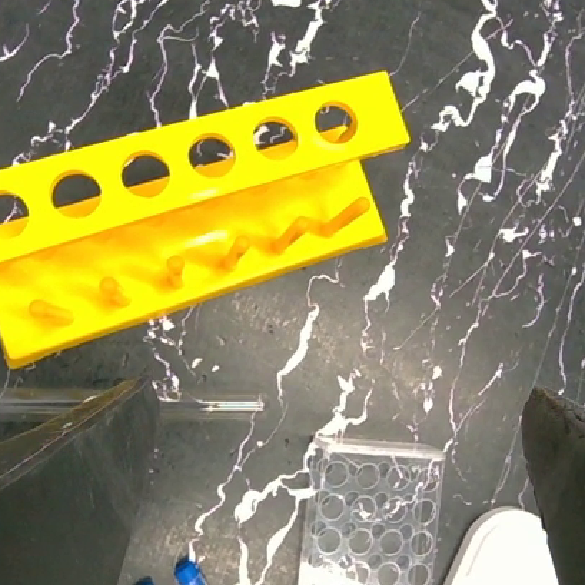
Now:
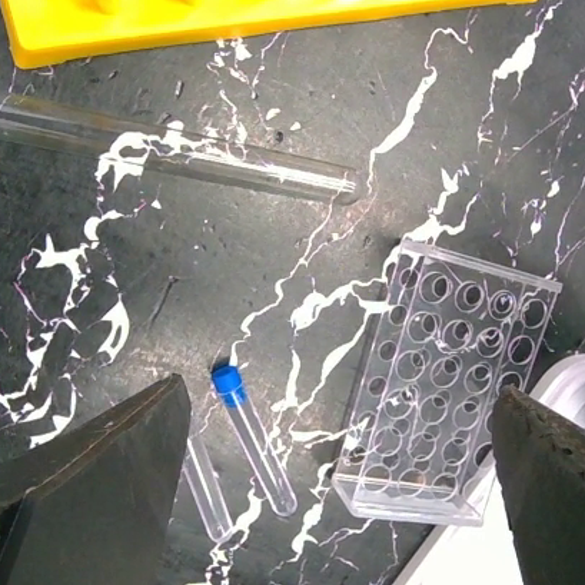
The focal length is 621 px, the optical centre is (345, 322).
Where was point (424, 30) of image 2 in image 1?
[302, 280]
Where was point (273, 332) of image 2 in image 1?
[222, 528]
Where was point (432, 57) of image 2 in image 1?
[313, 297]
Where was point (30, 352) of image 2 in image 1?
hidden
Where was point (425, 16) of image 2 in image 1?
[302, 270]
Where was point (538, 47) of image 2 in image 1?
[397, 272]
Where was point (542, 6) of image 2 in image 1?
[393, 243]
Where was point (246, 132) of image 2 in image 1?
[178, 379]
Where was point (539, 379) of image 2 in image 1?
[467, 530]
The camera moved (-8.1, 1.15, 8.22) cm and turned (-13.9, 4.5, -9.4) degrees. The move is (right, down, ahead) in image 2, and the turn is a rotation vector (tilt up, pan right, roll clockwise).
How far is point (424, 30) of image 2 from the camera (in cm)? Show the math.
In image 1: (302, 280)
Lens distortion: small
With the camera's turn undone = (302, 280) rotated by (13.9, -4.5, 9.4) degrees = (270, 111)
Parallax in x = 270 - 424 = -154 px
Pixels from centre = 270 - 345 = -75 px
Depth = (focal length * move right - pixels from centre * move ahead) / parallax = (621 * (-8.1) - (-75) * 8.22) / (-154) = (-5030.1 - (-616.5)) / (-154) = -4413.6 / (-154) = 28.7 cm
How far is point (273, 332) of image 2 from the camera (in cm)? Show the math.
In image 1: (222, 528)
Lens distortion: small
With the camera's turn undone = (222, 528) rotated by (13.9, -4.5, 9.4) degrees = (158, 348)
Parallax in x = 158 - 273 = -115 px
Pixels from centre = 158 - 345 = -187 px
Depth = (focal length * move right - pixels from centre * move ahead) / parallax = (621 * (-8.1) - (-187) * 8.22) / (-115) = (-5030.1 - (-1537.14)) / (-115) = -3492.96 / (-115) = 30.4 cm
